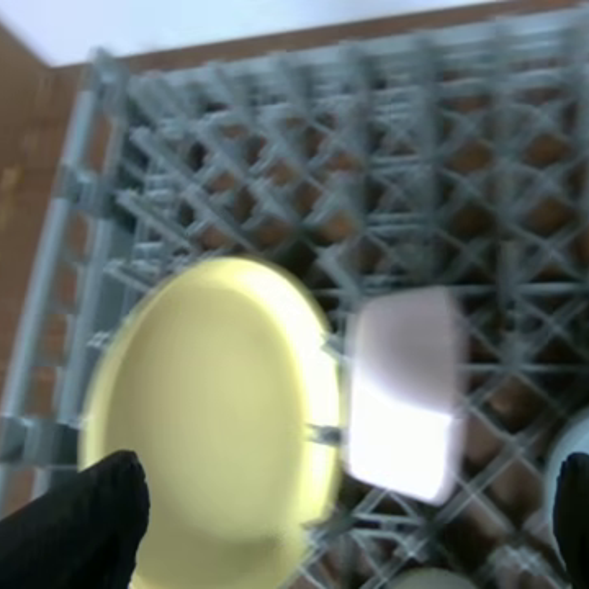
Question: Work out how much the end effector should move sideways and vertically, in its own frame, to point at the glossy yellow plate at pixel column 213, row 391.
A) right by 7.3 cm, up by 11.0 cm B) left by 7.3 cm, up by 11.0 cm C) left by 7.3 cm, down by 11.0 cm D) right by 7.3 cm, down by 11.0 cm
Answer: C)

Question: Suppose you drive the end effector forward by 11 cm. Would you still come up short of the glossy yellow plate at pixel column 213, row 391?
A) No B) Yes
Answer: B)

